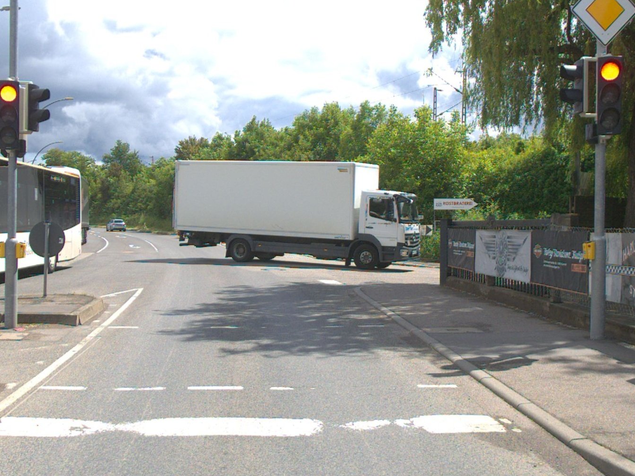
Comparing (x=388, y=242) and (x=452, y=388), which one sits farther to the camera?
(x=388, y=242)

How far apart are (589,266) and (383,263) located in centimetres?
1774

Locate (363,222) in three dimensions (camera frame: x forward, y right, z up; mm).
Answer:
(25943, 1569, 516)

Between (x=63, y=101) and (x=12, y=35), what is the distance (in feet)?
163

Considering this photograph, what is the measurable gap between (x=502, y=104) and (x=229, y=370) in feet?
48.9

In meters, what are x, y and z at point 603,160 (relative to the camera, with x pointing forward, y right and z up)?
(23.51, 8.65, 2.25)

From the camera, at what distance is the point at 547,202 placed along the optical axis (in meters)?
36.2

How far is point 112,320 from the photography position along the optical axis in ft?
36.7

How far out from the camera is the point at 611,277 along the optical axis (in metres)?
9.59

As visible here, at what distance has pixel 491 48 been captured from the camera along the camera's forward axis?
1926 centimetres

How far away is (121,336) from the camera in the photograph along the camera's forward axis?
9655mm

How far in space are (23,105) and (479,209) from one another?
29.1 meters

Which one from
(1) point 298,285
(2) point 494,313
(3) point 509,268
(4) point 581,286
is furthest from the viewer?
(1) point 298,285

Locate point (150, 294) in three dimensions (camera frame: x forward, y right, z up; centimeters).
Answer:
(1536, -337, -108)

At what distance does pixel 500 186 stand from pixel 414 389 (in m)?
31.7

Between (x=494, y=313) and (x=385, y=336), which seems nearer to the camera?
(x=385, y=336)

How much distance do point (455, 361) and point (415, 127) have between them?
1174 inches

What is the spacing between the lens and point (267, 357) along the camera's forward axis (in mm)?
8568

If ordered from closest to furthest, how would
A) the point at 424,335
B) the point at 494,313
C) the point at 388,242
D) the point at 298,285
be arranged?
1. the point at 424,335
2. the point at 494,313
3. the point at 298,285
4. the point at 388,242

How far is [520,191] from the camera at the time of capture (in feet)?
120

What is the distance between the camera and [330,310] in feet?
41.9

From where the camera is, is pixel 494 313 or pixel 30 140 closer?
pixel 30 140

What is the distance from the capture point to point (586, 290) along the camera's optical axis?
10306mm
